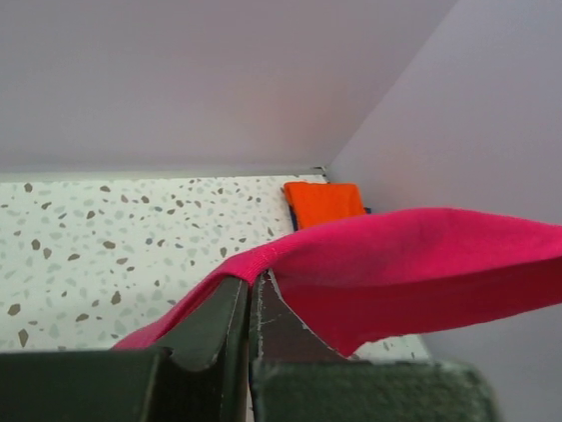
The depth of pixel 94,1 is 20.5 inches.
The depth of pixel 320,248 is 6.5 inches.
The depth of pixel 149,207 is 30.3 inches.
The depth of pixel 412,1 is 30.6 inches.
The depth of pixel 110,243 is 26.9 inches.
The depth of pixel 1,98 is 22.6 inches.
